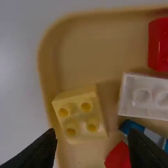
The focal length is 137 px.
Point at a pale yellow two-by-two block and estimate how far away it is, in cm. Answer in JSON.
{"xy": [81, 115], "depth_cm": 10.0}
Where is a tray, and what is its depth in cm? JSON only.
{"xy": [100, 45], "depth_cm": 10.3}
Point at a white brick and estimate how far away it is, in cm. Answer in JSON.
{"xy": [162, 98], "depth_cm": 10.1}
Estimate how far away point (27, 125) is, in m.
0.128
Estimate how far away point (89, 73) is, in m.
0.109
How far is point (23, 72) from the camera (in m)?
0.113
